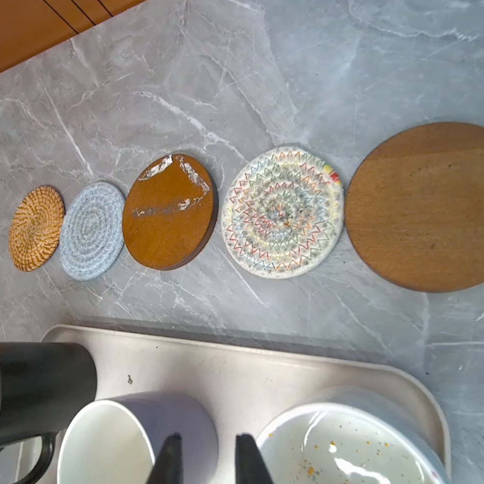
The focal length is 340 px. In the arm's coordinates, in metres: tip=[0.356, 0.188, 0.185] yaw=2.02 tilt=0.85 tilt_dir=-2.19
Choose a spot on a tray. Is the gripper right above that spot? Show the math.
Tray: pixel (247, 383)
Spot straight below the gripper: (286, 412)
Offset right in the picture ≈ -0.060 m
Offset up in the picture ≈ 0.003 m
Picture right, in the arm's axes = (cos(yaw), sin(yaw)) = (cos(2.02), sin(2.02)) = (-0.434, 0.901)
Picture up, in the arm's axes = (-sin(yaw), cos(yaw)) = (-0.901, -0.434)
Move = offset right * picture right + offset up * picture up = -0.060 * (-0.434, 0.901) + 0.003 * (-0.901, -0.434) = (0.023, -0.055) m
New position = tip + move = (0.356, 0.188) + (0.023, -0.055) = (0.379, 0.133) m
Distance to move = sqrt(0.023^2 + (-0.055)^2) = 0.060 m
Lined up (within 0.02 m)? 0.060 >= 0.02, so no
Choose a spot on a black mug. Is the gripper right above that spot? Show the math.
Black mug: pixel (18, 387)
Spot straight below the gripper: (286, 412)
Offset right in the picture ≈ -0.225 m
Offset up in the picture ≈ 0.001 m
Picture right, in the arm's axes = (cos(yaw), sin(yaw)) = (cos(2.02), sin(2.02)) = (-0.434, 0.901)
Picture up, in the arm's axes = (-sin(yaw), cos(yaw)) = (-0.901, -0.434)
Move = offset right * picture right + offset up * picture up = -0.225 * (-0.434, 0.901) + 0.001 * (-0.901, -0.434) = (0.097, -0.203) m
New position = tip + move = (0.356, 0.188) + (0.097, -0.203) = (0.453, -0.015) m
Distance to move = sqrt(0.097^2 + (-0.203)^2) = 0.225 m
Lined up (within 0.02 m)? 0.225 >= 0.02, so no
